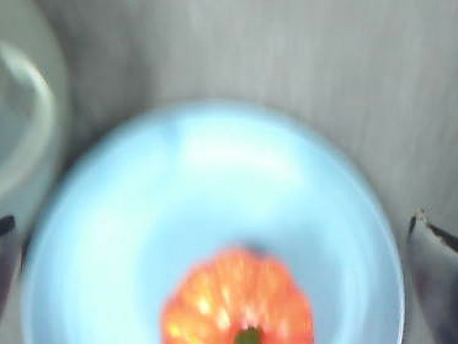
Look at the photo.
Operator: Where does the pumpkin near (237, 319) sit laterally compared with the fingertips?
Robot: 1.0 centimetres right.
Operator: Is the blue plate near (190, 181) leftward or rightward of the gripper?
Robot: Left.
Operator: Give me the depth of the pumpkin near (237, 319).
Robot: 25.7 centimetres.
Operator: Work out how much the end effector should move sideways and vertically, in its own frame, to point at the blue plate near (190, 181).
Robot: 1.5 centimetres left; 8.5 centimetres down.
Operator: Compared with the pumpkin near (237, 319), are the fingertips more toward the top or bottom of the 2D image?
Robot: Top.
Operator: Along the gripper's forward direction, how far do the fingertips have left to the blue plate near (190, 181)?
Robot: 19.1 centimetres.
